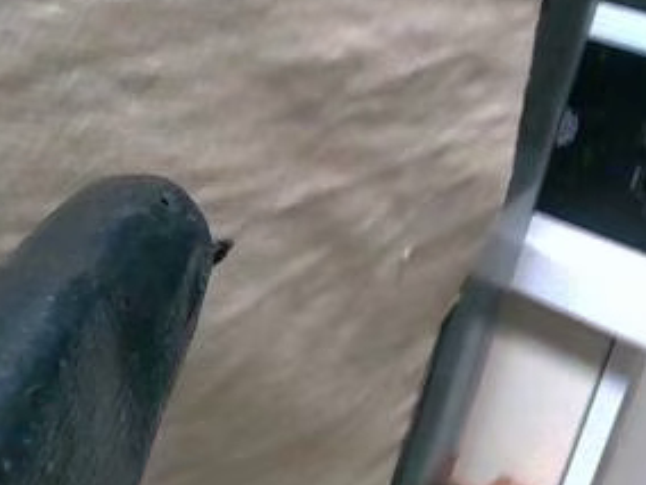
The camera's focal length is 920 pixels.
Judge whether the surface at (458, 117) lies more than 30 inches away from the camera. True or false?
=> False.
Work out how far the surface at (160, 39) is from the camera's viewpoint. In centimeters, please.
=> Approximately 19.9 centimeters.
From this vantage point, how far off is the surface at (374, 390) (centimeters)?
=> Approximately 35.8 centimeters.
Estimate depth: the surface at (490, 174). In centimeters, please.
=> Approximately 36.4 centimeters.
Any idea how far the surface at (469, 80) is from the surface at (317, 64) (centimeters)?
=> Approximately 9.7 centimeters.
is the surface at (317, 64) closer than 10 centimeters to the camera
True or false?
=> False.
